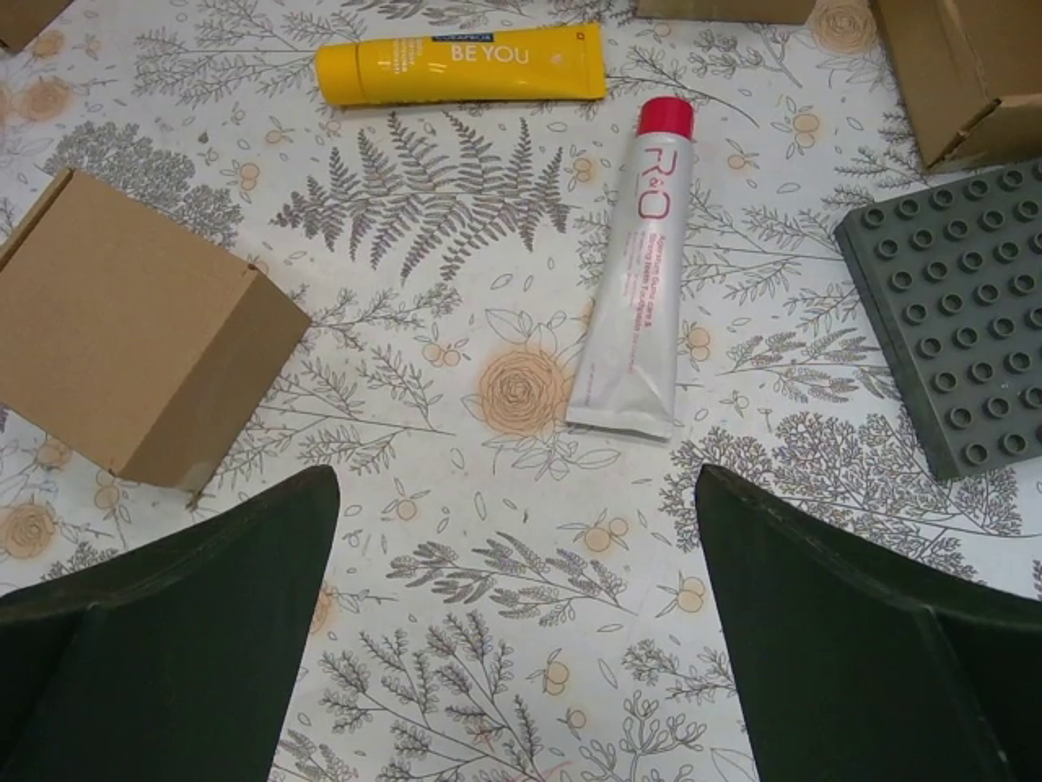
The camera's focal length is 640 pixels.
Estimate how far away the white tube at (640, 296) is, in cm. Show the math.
Real size: about 15.9 cm
Endpoints: (618, 429), (673, 98)
Apparent size = sqrt((673 - 618)^2 + (429 - 98)^2) = 336 px
Distance = focal length * real size / apparent size = 640 * 15.9 / 336 = 30.3 cm
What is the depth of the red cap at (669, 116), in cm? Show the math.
Real size: about 2.6 cm
Endpoints: (641, 114), (694, 119)
Apparent size = sqrt((694 - 641)^2 + (119 - 114)^2) = 53 px
Distance = focal length * real size / apparent size = 640 * 2.6 / 53 = 31.4 cm
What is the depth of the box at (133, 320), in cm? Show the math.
Real size: about 10.0 cm
Endpoints: (58, 439), (190, 233)
Apparent size = sqrt((190 - 58)^2 + (439 - 233)^2) = 245 px
Distance = focal length * real size / apparent size = 640 * 10.0 / 245 = 26.1 cm
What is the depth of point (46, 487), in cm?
31.6
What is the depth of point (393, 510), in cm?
29.9
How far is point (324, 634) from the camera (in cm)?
28.9
